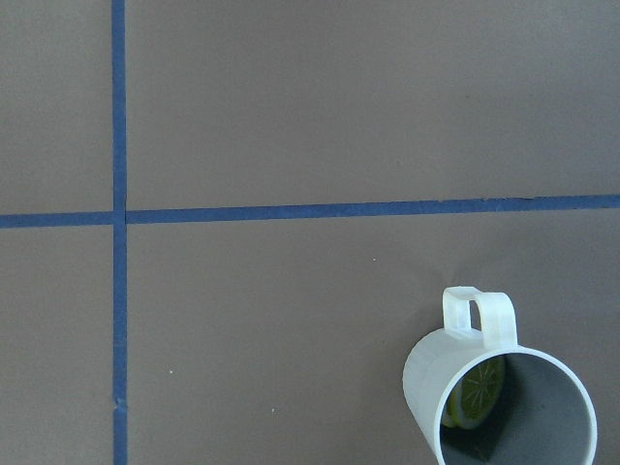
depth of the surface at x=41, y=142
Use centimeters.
It's about 33.7cm away.

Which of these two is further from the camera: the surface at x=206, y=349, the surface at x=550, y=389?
The surface at x=206, y=349 is the farther one.

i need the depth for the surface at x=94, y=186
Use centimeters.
Depth: 33.5cm.

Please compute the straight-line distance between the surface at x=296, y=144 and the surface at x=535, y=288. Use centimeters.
The distance is about 20.5cm.

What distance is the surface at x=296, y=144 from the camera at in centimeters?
Looks like 33.6cm.

